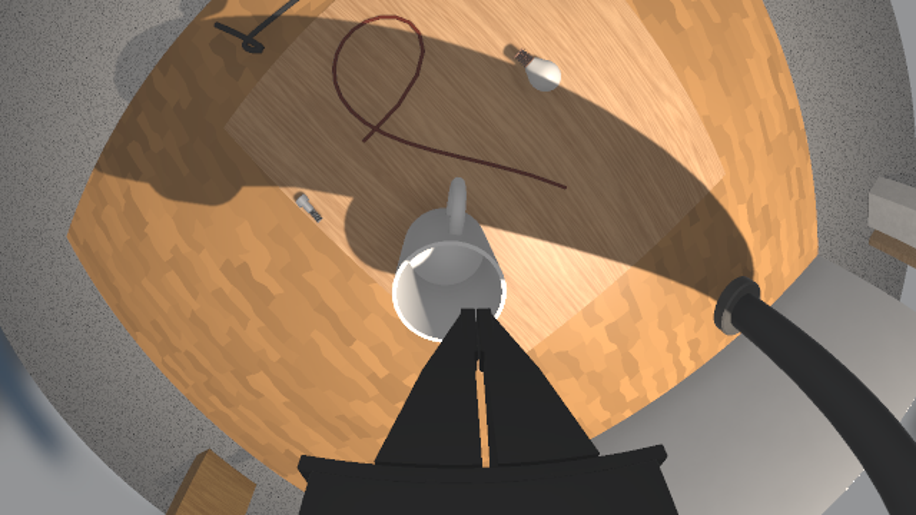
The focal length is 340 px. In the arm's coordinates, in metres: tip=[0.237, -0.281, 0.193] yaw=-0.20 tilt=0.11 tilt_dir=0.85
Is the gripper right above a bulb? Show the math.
Bulb: at (540, 72)
Going straight down, the gripper lands at: (456, 227)
Error right in the image ≈ 0.069 m
Error up in the image ≈ 0.146 m
Image right, in the arm's axes = (cos(yaw), sin(yaw)) = (cos(-0.20), sin(-0.20)) = (0.980, -0.199)
Image up, in the arm's axes = (-sin(yaw), cos(yaw)) = (0.199, 0.980)
Move = error right * image right + error up * image up = 0.069 * (0.980, -0.199) + 0.146 * (0.199, 0.980) = (0.097, 0.129) m
Goal = tip + move = (0.237, -0.281) + (0.097, 0.129) = (0.334, -0.152) m
Distance to move = sqrt(0.097^2 + 0.129^2) = 0.161 m
Lined up (within 0.02 m)? 0.161 >= 0.02, so no
